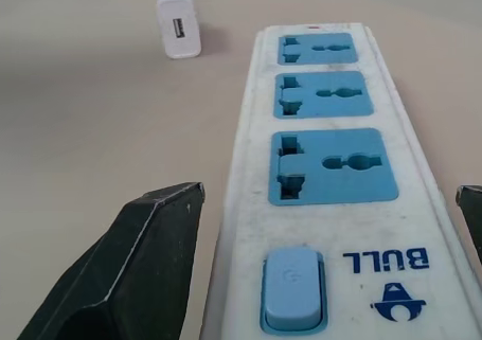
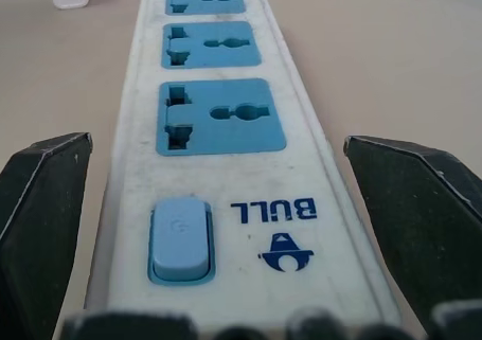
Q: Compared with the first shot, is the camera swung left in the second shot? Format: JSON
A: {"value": "no"}
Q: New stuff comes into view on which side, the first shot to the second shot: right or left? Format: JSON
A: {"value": "right"}
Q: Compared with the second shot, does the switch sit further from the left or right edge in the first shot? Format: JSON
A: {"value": "left"}
